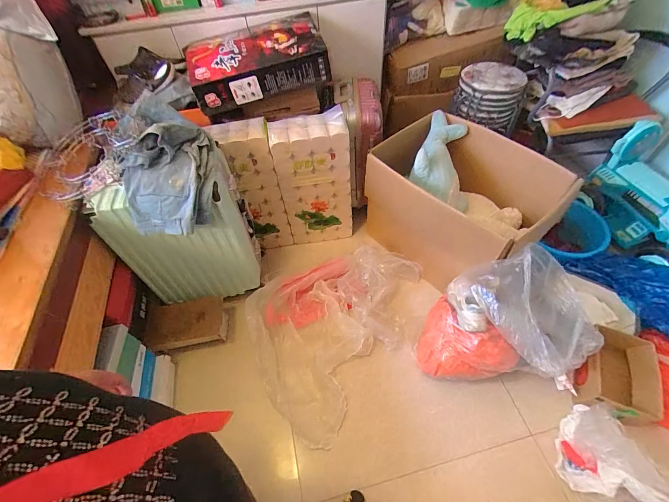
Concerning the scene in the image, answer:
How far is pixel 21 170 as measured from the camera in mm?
934

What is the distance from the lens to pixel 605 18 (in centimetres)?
119.0

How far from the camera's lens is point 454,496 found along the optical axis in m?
1.013

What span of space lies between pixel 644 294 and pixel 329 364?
1.238m

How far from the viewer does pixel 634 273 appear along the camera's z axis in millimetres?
1251

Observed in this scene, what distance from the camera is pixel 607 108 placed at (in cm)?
141.8

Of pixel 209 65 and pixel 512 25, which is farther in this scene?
pixel 512 25

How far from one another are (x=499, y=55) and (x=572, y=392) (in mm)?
1410

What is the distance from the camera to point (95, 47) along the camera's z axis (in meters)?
1.250

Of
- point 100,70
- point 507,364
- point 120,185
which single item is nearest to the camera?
point 120,185

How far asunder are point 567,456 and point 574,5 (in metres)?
1.542

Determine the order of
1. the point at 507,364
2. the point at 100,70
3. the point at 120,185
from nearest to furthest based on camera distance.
the point at 120,185, the point at 507,364, the point at 100,70

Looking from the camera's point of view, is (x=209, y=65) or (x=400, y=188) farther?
(x=400, y=188)

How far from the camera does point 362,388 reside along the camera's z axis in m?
1.213

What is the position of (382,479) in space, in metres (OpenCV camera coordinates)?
(0.156, 0.746, 1.045)

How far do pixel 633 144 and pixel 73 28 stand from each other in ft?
7.542

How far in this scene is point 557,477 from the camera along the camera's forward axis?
1.010m

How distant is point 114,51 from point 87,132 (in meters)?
0.514

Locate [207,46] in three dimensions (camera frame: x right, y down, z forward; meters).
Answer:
(-0.453, -0.732, 1.141)

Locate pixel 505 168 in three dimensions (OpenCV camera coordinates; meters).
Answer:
(0.772, -0.371, 1.445)

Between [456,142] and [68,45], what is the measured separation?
1.595 m

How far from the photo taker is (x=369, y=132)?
1355 millimetres

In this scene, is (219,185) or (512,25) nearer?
(219,185)
